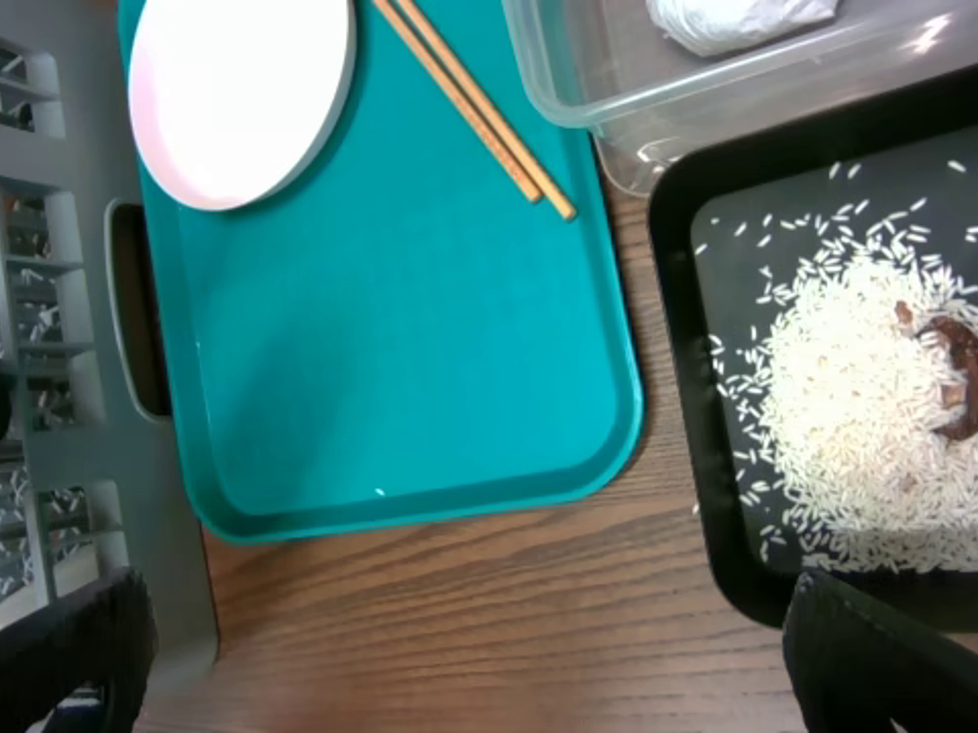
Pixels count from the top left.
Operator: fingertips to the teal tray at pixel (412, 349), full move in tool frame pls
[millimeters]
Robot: left by 32, down by 73 and forward by 264
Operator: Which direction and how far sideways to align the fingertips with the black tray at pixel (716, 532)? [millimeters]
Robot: right by 106
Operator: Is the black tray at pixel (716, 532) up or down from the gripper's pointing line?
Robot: down
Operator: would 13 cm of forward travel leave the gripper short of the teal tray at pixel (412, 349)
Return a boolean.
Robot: true
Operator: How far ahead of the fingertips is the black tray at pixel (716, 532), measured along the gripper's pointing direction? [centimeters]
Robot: 15.6
